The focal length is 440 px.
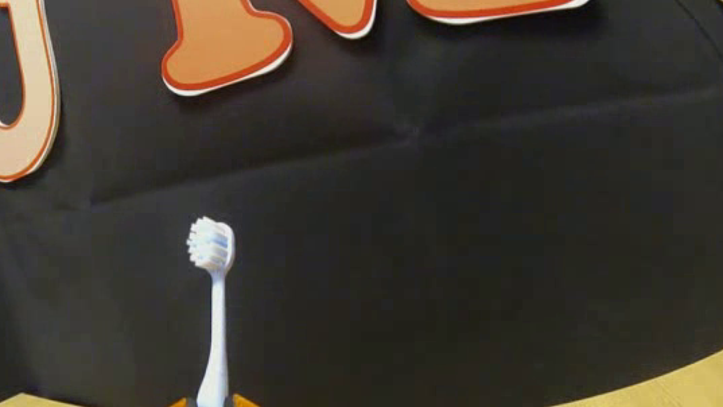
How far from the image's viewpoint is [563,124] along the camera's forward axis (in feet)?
1.031

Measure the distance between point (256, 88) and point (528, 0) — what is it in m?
0.239

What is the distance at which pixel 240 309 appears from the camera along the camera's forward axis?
39.3 centimetres

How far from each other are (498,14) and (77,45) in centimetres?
40.0

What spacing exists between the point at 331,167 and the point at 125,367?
1.194 ft

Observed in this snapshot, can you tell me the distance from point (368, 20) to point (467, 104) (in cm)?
10.0

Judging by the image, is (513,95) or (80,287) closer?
(513,95)

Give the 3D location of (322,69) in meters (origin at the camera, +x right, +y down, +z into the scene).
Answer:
(-0.024, -0.119, 0.336)

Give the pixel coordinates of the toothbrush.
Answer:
(213,324)

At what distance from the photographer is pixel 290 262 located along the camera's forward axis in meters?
0.377

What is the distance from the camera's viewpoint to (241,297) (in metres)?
0.390

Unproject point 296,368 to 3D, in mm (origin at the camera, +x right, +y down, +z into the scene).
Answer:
(-54, 178, 398)

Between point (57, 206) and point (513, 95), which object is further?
point (57, 206)

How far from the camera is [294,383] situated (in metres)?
0.403

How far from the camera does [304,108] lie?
13.58 inches

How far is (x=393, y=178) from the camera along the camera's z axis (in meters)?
0.347

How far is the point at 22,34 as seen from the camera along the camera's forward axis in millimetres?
376
